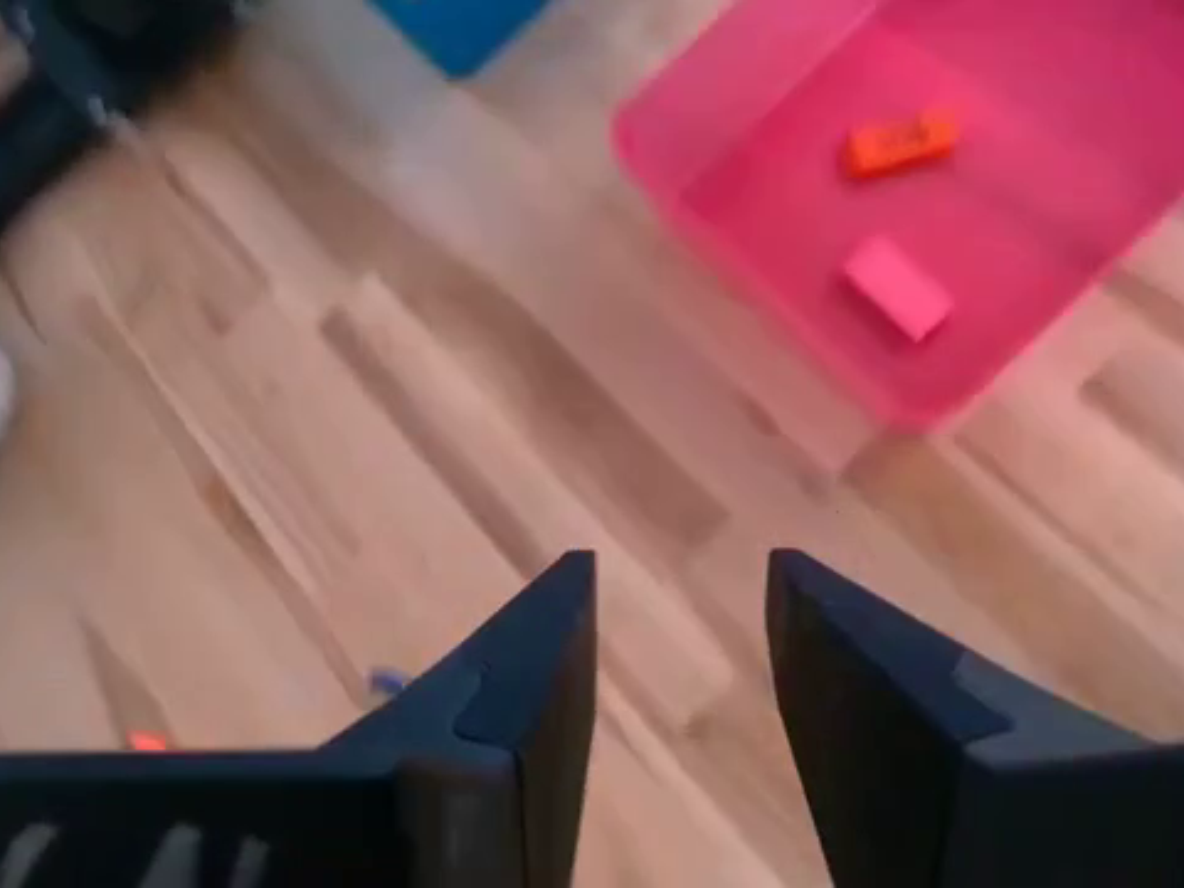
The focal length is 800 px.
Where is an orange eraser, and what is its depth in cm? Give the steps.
Pixel: (891, 146)
Edges: (845, 157), (957, 129)
Size in the image = √((957 - 845)² + (157 - 129)²) = 115 px
Real size ≈ 5.1 cm
Depth = focal length · real size / size in the image = 800 · 5.1 / 115 = 35.5 cm
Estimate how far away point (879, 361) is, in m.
0.354
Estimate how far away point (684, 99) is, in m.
0.357
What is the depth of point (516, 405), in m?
0.391
